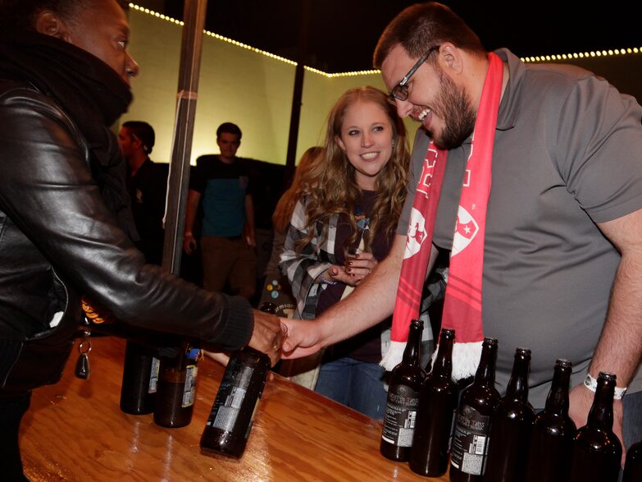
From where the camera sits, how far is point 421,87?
1822mm

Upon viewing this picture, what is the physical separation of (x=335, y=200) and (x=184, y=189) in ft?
3.01

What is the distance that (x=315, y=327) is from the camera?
191cm

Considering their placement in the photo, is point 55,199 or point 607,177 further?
point 607,177

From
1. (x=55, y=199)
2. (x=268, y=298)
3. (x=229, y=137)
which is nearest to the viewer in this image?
(x=55, y=199)

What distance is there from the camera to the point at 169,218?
77.5 inches

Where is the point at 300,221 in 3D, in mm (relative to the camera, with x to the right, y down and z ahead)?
(-94, -90, 2818)

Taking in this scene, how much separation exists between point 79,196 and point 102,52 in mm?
399

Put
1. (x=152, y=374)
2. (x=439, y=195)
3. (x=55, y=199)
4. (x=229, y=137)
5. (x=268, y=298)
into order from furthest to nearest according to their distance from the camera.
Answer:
1. (x=229, y=137)
2. (x=268, y=298)
3. (x=439, y=195)
4. (x=152, y=374)
5. (x=55, y=199)

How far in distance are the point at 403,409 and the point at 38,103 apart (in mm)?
956

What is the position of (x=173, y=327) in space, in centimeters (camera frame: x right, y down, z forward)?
(-30, 17, 123)

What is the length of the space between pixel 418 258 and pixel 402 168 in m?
0.91

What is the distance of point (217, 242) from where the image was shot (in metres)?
5.53

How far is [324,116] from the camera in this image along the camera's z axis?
7977 mm

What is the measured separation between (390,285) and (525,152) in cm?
65

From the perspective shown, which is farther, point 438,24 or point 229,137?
point 229,137

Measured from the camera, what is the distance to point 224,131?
5398 mm

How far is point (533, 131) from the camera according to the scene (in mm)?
1611

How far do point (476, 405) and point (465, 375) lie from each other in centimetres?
36

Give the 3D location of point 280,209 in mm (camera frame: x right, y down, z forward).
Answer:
(-219, -166, 3277)

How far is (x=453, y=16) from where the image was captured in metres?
1.86

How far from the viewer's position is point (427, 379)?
53.8 inches

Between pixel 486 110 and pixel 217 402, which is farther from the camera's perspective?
pixel 486 110
